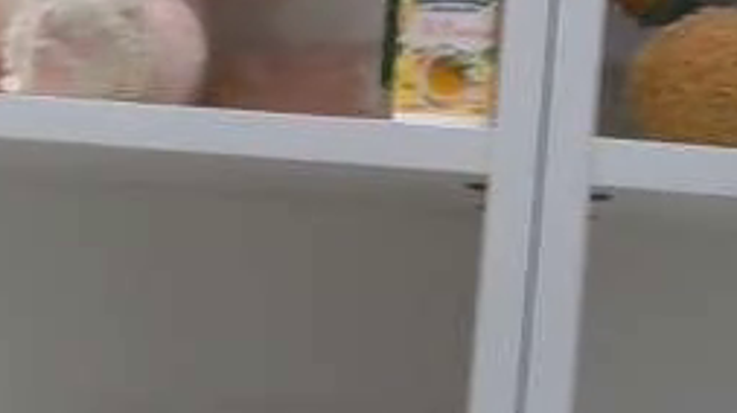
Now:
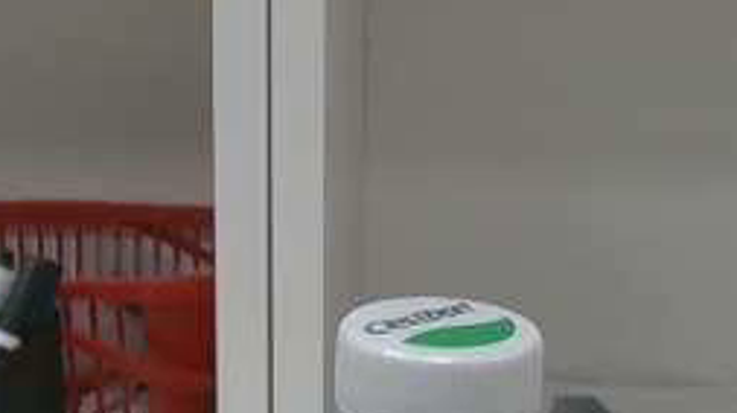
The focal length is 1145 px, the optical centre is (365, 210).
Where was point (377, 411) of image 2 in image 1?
out of view
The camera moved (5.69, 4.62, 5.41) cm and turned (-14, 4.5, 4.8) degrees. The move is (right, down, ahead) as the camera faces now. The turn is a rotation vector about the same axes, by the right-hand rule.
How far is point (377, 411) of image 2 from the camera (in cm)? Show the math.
In image 1: out of view, so can't triangulate
Depth: about 17.9 cm
